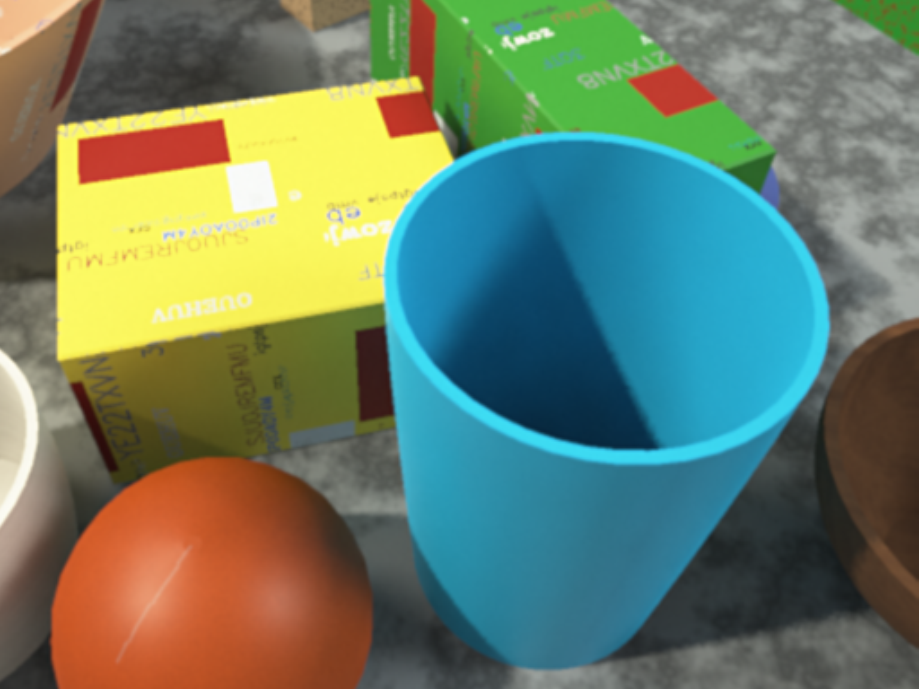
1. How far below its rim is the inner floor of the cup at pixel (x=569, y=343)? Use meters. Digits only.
0.105
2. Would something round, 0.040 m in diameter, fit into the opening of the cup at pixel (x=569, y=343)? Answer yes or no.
yes
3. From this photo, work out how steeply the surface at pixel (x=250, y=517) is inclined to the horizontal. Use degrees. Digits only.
23
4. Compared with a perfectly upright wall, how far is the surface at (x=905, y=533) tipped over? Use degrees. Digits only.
90
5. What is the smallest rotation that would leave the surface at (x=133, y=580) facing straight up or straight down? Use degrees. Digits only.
23
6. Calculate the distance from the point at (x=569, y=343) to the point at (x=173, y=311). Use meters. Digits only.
0.098
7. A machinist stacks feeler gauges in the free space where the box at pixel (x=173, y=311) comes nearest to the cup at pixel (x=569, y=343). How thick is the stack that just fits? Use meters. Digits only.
0.007
